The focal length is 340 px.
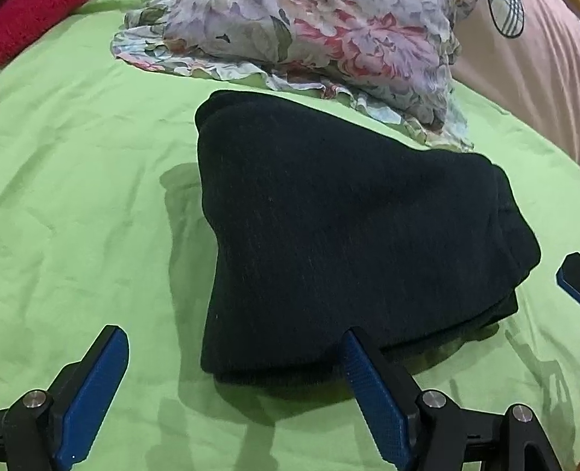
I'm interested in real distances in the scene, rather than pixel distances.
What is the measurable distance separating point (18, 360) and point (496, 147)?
600mm

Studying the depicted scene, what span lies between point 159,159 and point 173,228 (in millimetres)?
63

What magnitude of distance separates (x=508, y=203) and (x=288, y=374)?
0.212 m

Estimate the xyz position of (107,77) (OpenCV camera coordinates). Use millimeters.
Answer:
(-168, -155, 263)

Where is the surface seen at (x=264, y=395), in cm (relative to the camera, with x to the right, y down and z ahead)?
(-1.0, 7.8, 15.2)

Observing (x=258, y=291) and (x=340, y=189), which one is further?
(x=340, y=189)

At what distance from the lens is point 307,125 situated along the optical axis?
173 millimetres

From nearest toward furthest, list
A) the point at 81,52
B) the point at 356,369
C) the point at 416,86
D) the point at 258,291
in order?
the point at 356,369 < the point at 258,291 < the point at 81,52 < the point at 416,86

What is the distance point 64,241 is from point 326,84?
0.312 meters

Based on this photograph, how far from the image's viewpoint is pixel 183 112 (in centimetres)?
26.2

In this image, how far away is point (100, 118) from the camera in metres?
0.227

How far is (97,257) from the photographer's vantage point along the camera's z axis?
0.161m

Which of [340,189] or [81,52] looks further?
[81,52]

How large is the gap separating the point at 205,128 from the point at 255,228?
0.072 m

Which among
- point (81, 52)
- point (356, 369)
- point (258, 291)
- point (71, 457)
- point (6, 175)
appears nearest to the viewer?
point (71, 457)

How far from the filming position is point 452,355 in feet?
0.702

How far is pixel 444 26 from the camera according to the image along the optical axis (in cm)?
36.4

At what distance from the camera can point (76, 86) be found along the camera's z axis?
240 mm

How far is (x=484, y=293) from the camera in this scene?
0.184 meters

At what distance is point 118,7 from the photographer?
13.31 inches

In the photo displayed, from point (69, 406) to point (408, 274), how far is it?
0.153 m

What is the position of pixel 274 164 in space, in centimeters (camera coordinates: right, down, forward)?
(-0.7, -3.3, 15.5)
